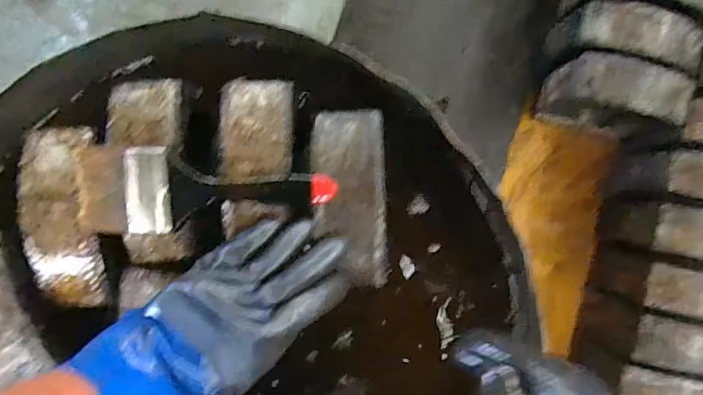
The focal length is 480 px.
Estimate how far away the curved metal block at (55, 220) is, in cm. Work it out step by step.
Edge pixels: (52, 127), (67, 306)
True size ≈ 15.4 cm
Apparent size = √((67 - 52)² + (306 - 127)²) = 180 px
Distance = focal length · true size / apparent size = 480 · 15.4 / 180 = 41.1 cm
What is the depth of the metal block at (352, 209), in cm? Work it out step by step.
Edge pixels: (347, 110), (353, 284)
True size ≈ 14.8 cm
Apparent size = √((353 - 347)² + (284 - 110)²) = 174 px
Distance = focal length · true size / apparent size = 480 · 14.8 / 174 = 40.8 cm
